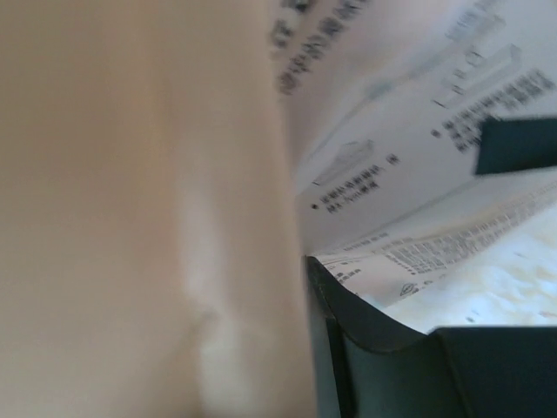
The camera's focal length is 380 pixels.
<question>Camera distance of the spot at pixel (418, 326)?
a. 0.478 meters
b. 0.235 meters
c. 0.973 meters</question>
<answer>b</answer>
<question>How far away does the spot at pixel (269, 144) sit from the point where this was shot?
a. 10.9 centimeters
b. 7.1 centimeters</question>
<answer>a</answer>
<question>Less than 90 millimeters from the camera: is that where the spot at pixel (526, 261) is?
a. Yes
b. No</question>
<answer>b</answer>
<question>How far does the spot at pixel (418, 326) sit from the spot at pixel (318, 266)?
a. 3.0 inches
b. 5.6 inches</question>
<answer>b</answer>
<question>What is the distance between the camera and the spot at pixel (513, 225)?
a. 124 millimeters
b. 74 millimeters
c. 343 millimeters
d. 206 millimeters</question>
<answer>d</answer>
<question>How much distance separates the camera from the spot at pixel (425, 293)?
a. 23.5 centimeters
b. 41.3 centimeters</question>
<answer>a</answer>
